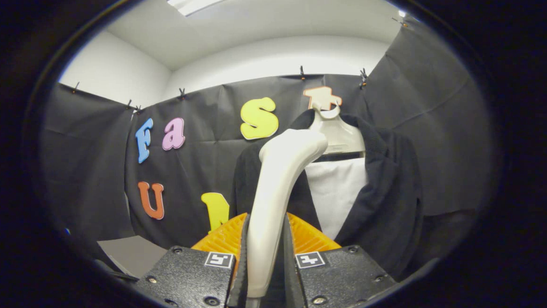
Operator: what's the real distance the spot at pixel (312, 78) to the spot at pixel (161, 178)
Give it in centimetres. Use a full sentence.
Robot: A straight line from the spot at pixel (312, 78) to the spot at pixel (161, 178) would be 114.2 centimetres long.
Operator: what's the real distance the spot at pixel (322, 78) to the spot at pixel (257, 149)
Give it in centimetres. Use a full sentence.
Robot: A straight line from the spot at pixel (322, 78) to the spot at pixel (257, 149) would be 71.7 centimetres long.
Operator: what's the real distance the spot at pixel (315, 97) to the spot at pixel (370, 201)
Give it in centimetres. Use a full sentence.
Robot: A straight line from the spot at pixel (315, 97) to the spot at pixel (370, 201) would be 63.8 centimetres long.
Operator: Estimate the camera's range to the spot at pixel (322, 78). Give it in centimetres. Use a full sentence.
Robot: The spot at pixel (322, 78) appears at a camera distance of 73.3 centimetres.
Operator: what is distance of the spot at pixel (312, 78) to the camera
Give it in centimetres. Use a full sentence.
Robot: The spot at pixel (312, 78) sits 74.3 centimetres from the camera.
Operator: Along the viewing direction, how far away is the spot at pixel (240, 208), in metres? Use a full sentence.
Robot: The camera is separated from the spot at pixel (240, 208) by 0.288 metres.
